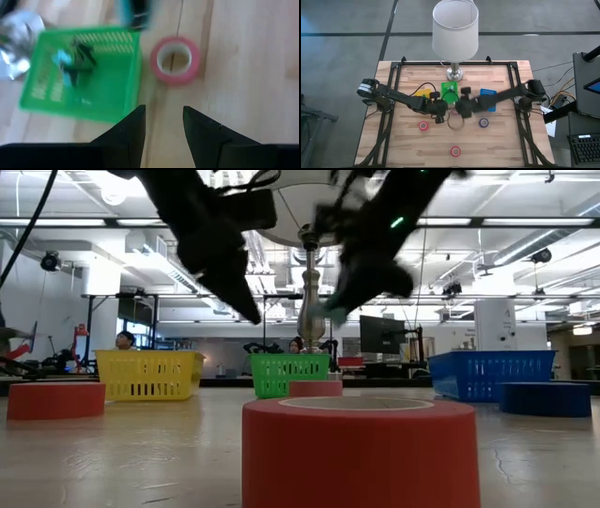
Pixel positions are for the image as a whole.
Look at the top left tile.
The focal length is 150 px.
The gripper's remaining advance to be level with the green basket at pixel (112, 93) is 10.8 cm.
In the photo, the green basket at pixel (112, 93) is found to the left of the gripper.
